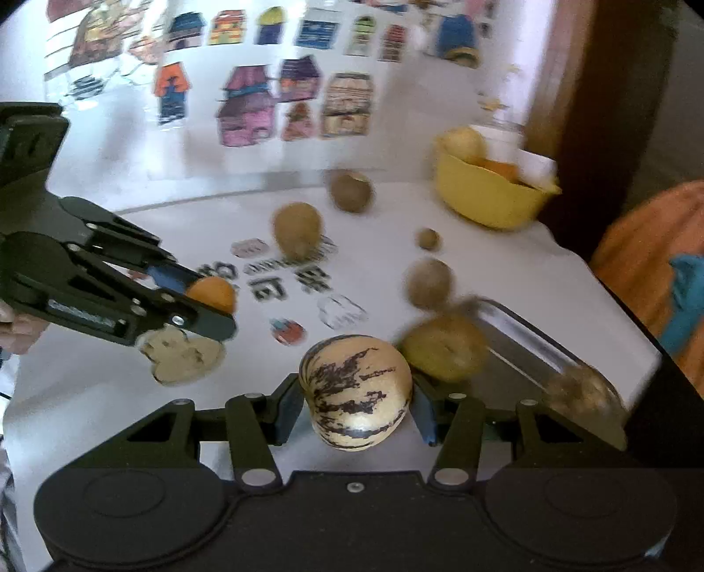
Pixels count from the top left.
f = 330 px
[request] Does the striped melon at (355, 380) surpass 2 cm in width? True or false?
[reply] True.
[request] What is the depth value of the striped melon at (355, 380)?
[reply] 12.0 cm, roughly.
